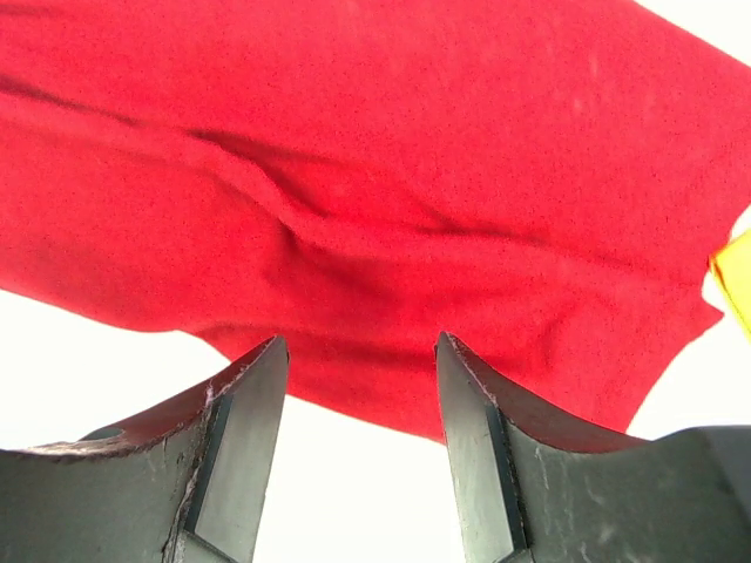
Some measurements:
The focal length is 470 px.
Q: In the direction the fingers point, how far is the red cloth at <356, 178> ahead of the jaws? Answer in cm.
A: 7.5
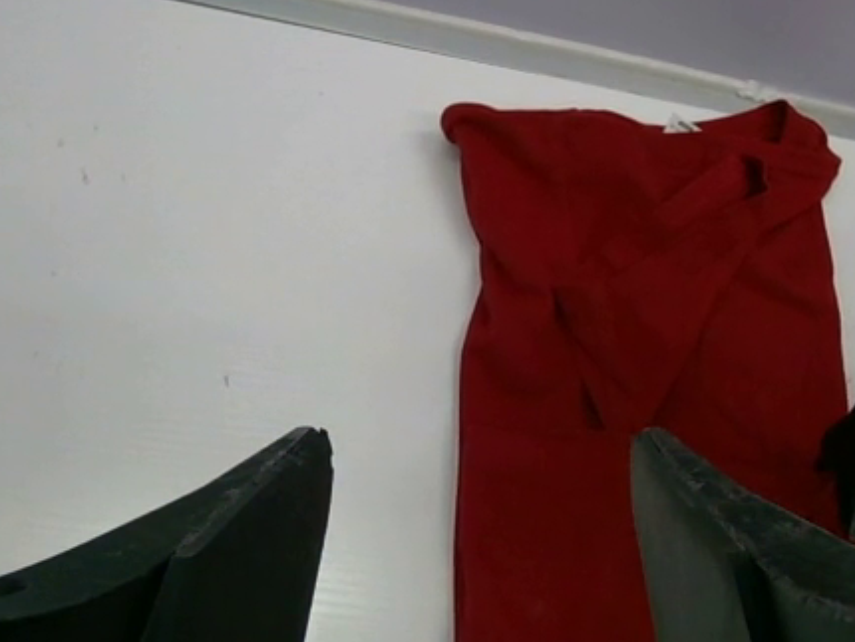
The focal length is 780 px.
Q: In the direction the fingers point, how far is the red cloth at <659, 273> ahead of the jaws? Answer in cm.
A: 24.6
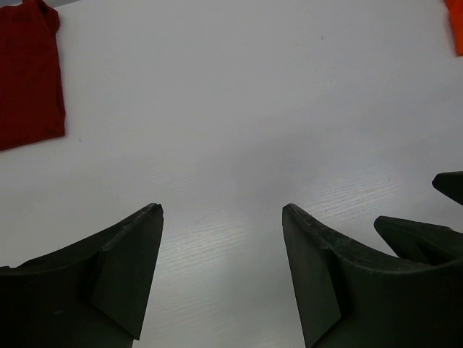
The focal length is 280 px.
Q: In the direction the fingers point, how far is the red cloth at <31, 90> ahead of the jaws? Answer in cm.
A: 26.2
